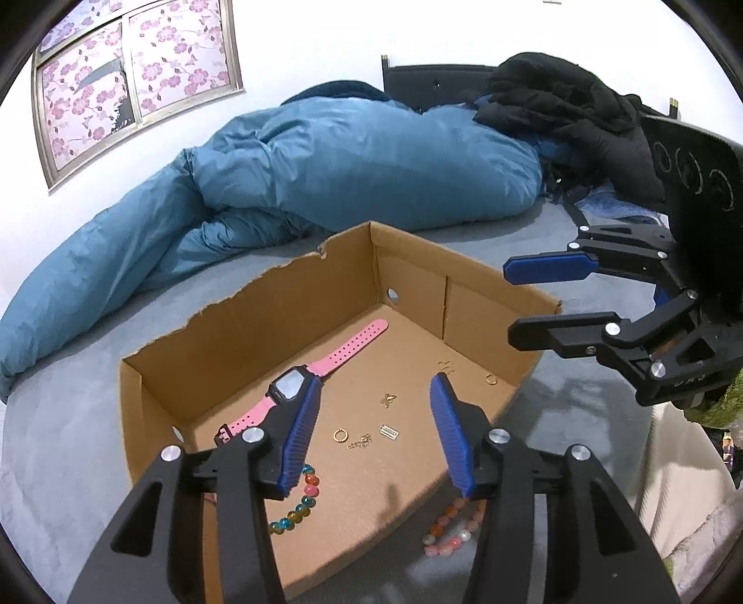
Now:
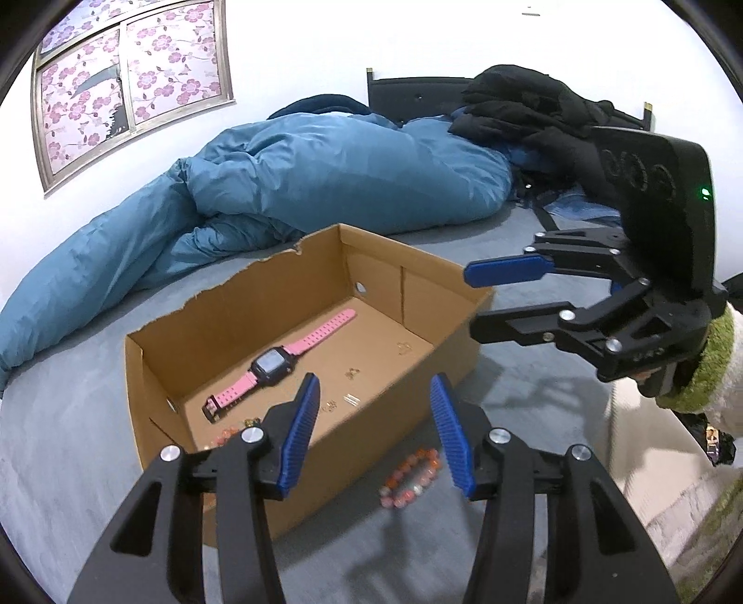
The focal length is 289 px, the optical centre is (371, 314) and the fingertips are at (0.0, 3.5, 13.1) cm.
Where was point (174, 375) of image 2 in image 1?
[179, 398]
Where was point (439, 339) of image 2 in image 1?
[485, 358]
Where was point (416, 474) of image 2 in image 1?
[463, 518]
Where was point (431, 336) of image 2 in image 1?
[475, 354]
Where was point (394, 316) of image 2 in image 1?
[433, 329]
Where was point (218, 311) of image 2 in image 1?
[227, 325]
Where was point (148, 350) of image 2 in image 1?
[148, 374]
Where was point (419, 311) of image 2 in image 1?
[462, 324]
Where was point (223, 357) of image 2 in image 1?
[235, 376]
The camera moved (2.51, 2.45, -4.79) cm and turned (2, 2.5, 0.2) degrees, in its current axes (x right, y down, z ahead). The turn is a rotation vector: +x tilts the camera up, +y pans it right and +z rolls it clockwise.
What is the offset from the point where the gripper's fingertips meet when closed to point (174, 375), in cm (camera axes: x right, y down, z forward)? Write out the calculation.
Same point in image 1: (179, 398)
Lens distortion: too large to triangulate
Estimated depth ≈ 26.9 cm
Right of the camera ≈ -22.7 cm
Down from the camera ≈ 7.0 cm
Offset = (right, down, depth) - fingertips = (-22.7, 7.0, 26.9) - (0.0, 3.5, 13.1) = (-22.7, 3.5, 13.8) cm
Between the fingers? no
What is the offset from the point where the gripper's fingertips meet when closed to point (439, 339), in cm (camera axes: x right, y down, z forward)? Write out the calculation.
Same point in image 1: (485, 358)
Lens distortion: too large to triangulate
Estimated depth ≈ 32.4 cm
Right of the camera ≈ 7.8 cm
Down from the camera ≈ 2.9 cm
Offset = (right, down, depth) - fingertips = (7.8, 2.9, 32.4) - (0.0, 3.5, 13.1) = (7.8, -0.6, 19.3) cm
Between the fingers? no
